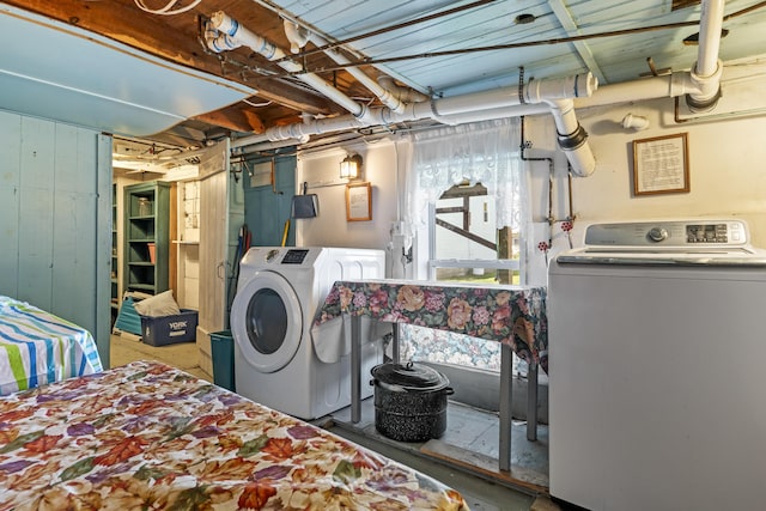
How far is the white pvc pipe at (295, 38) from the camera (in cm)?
179.2
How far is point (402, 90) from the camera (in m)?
2.68
